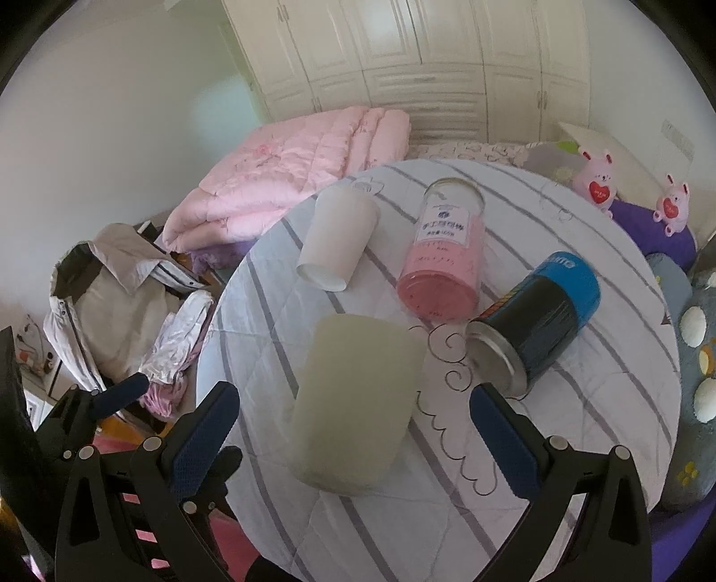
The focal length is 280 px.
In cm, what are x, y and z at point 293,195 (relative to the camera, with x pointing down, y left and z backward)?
(-34.6, 18.5, -79.6)

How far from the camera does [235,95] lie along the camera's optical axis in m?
2.204

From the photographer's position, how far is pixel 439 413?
0.185m

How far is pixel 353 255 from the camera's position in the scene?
26.1 centimetres

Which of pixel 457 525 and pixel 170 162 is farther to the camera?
pixel 170 162

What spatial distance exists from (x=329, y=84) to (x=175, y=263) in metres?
1.603

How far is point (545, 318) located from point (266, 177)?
0.931 meters

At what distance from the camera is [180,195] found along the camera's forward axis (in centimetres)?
207.4

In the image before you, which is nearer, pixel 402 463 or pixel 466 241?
pixel 402 463

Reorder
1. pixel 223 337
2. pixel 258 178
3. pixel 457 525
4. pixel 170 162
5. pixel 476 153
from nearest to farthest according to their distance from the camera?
pixel 457 525, pixel 223 337, pixel 258 178, pixel 476 153, pixel 170 162

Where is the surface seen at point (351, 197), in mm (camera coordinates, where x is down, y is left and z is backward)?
(-109, 2, -259)

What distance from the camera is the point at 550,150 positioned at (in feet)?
2.706

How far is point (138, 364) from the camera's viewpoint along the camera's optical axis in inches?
24.23

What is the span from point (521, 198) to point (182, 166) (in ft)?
9.113

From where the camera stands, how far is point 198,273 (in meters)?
1.160

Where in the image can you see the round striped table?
[582, 404]

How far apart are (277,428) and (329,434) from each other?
0.286ft

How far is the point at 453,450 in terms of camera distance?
167mm
